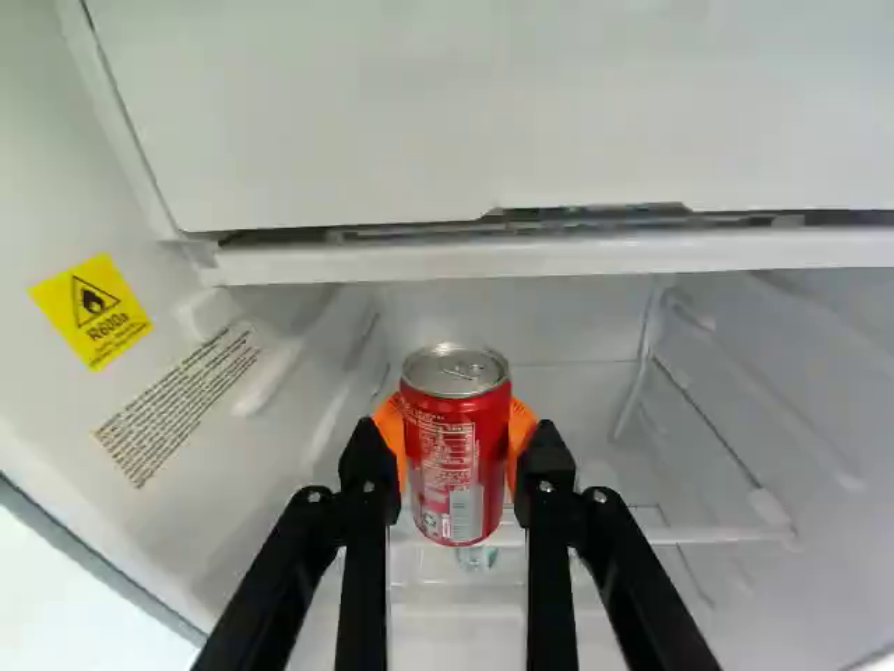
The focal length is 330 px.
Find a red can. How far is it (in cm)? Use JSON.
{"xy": [456, 470], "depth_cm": 16.6}
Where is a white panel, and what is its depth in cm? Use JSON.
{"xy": [491, 112], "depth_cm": 11.0}
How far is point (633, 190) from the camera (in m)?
0.126
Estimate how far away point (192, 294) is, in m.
0.151
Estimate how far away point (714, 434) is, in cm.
36.4
